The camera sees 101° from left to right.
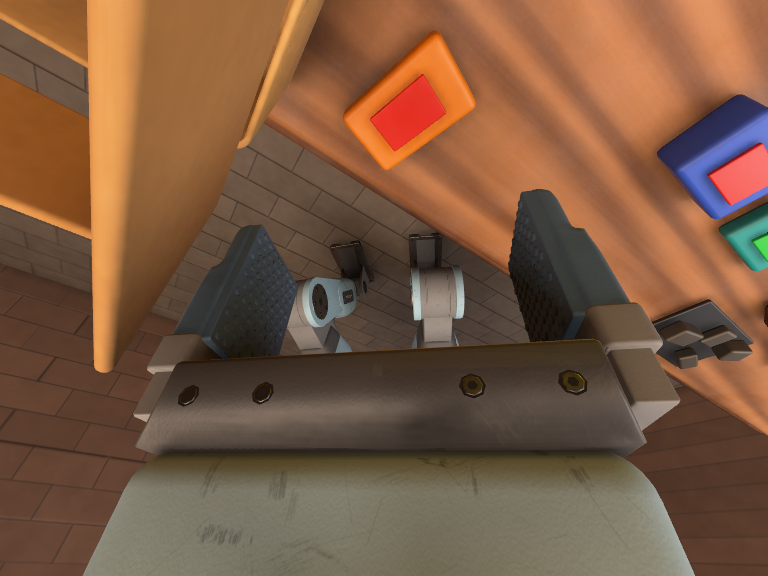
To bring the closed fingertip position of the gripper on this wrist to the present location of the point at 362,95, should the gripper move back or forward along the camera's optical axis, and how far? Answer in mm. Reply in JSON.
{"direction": "forward", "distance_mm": 60}

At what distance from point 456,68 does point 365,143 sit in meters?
0.066

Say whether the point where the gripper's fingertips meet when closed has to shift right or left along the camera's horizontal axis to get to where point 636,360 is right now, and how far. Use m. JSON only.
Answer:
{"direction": "right", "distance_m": 0.049}

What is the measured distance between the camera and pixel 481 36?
6.82 inches

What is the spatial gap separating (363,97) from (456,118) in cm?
5.7

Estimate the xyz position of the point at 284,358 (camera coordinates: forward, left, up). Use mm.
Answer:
(73, 23, -16)

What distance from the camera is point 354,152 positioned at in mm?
225

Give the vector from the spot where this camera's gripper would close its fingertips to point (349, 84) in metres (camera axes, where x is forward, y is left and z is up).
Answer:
(0.063, 0.024, 0.106)

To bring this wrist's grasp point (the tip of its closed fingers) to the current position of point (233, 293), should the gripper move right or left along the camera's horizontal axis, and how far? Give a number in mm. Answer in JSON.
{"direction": "left", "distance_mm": 51}

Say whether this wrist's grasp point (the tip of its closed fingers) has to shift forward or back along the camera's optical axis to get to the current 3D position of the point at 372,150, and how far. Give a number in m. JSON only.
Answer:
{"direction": "forward", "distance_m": 0.079}

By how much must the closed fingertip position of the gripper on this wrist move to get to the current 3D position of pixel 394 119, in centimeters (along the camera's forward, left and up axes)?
(6.0, -0.3, 8.4)

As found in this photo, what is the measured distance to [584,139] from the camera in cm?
21.2

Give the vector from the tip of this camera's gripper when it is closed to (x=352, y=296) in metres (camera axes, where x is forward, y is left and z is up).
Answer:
(0.924, 0.107, -0.045)

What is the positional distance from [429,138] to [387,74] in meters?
0.043

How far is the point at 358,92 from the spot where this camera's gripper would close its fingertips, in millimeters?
124

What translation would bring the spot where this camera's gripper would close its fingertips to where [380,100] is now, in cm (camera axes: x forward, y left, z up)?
(5.6, 0.5, 9.3)

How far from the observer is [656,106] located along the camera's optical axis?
7.71 inches

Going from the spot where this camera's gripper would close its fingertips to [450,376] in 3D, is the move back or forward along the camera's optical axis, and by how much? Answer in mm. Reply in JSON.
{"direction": "back", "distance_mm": 67}

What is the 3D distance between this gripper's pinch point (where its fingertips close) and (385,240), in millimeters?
1113

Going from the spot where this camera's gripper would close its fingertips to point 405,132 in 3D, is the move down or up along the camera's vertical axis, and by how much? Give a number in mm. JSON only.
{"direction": "up", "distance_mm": 78}
